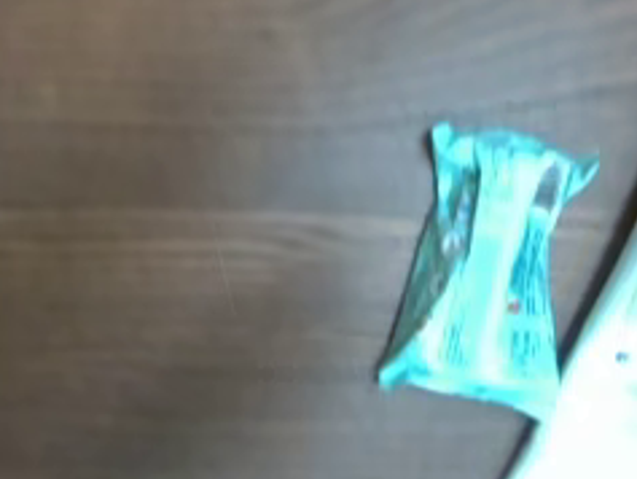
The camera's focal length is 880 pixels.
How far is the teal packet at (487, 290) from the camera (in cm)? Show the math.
Actual size ≈ 12.2 cm
Edges: (465, 397), (520, 134)
Size in pixels = √((520 − 465)² + (397 − 134)²) = 269 px
Depth = focal length × actual size / size in pixels = 880 × 12.2 / 269 = 39.9 cm
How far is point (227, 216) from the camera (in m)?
0.41
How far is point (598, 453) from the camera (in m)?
0.39
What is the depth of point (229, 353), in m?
0.40
